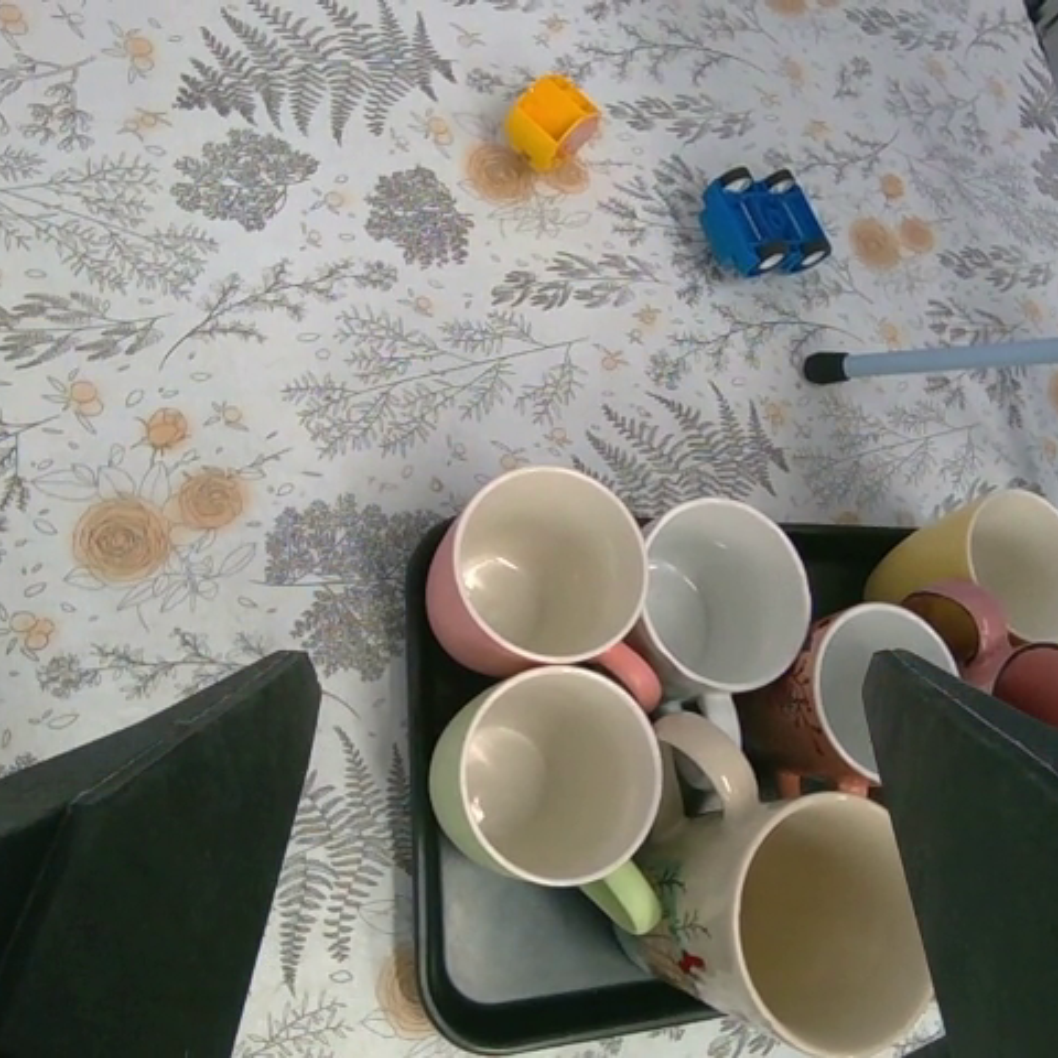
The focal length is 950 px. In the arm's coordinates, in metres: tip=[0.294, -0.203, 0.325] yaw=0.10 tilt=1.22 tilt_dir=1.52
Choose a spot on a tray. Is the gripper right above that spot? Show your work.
Tray: pixel (532, 981)
Where the gripper would land: (338, 780)
Error right in the picture ≈ 0.094 m
Error up in the picture ≈ -0.088 m
Picture right, in the arm's axes = (cos(yaw), sin(yaw)) = (cos(0.10), sin(0.10)) = (0.995, 0.100)
Picture up, in the arm's axes = (-sin(yaw), cos(yaw)) = (-0.100, 0.995)
Move = error right · picture right + error up · picture up = 0.094 · (0.995, 0.100) + (-0.088) · (-0.100, 0.995) = (0.102, -0.078) m
Goal = tip + move = (0.294, -0.203) + (0.102, -0.078) = (0.396, -0.281) m
Length of the move = √(0.102² + (-0.078)²) = 0.128 m
Lined up (within 0.02 m)? 0.128 ≥ 0.02, so no
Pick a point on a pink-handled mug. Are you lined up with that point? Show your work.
Pink-handled mug: pixel (538, 563)
Where the gripper would land: (338, 780)
Error right in the picture ≈ 0.083 m
Error up in the picture ≈ 0.104 m
Picture right, in the arm's axes = (cos(yaw), sin(yaw)) = (cos(0.10), sin(0.10)) = (0.995, 0.100)
Picture up, in the arm's axes = (-sin(yaw), cos(yaw)) = (-0.100, 0.995)
Move = error right · picture right + error up · picture up = 0.083 · (0.995, 0.100) + 0.104 · (-0.100, 0.995) = (0.072, 0.112) m
Goal = tip + move = (0.294, -0.203) + (0.072, 0.112) = (0.366, -0.091) m
Length of the move = √(0.072² + 0.112²) = 0.133 m
Lined up (within 0.02 m)? 0.133 ≥ 0.02, so no
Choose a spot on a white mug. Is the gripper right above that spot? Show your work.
White mug: pixel (719, 629)
Where the gripper would land: (338, 780)
Error right in the picture ≈ 0.185 m
Error up in the picture ≈ 0.081 m
Picture right, in the arm's axes = (cos(yaw), sin(yaw)) = (cos(0.10), sin(0.10)) = (0.995, 0.100)
Picture up, in the arm's axes = (-sin(yaw), cos(yaw)) = (-0.100, 0.995)
Move = error right · picture right + error up · picture up = 0.185 · (0.995, 0.100) + 0.081 · (-0.100, 0.995) = (0.176, 0.099) m
Goal = tip + move = (0.294, -0.203) + (0.176, 0.099) = (0.470, -0.104) m
Length of the move = √(0.176² + 0.099²) = 0.202 m
Lined up (within 0.02 m)? 0.202 ≥ 0.02, so no
